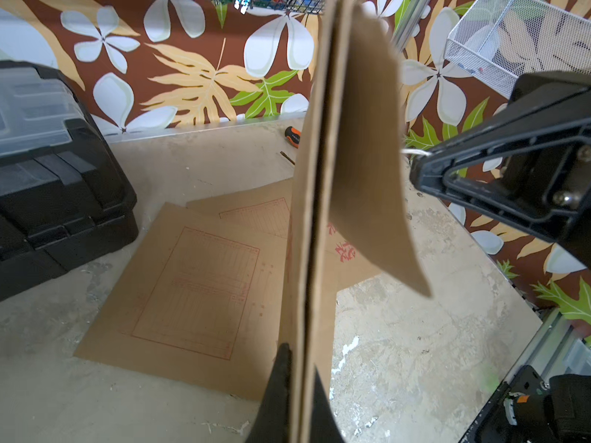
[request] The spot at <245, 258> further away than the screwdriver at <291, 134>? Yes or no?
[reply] No
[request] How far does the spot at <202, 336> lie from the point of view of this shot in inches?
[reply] 14.0
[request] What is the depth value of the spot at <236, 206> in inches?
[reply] 19.1
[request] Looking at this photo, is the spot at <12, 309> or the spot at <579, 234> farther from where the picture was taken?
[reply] spot at <12, 309>
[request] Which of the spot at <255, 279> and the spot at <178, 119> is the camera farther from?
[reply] spot at <178, 119>
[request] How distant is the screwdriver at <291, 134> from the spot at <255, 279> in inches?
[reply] 14.0
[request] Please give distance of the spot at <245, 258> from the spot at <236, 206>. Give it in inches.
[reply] 4.2
